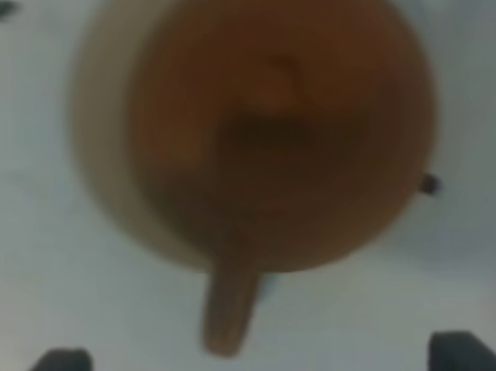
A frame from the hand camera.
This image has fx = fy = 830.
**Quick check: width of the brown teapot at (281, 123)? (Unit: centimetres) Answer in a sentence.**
It measures about 8.2 centimetres.

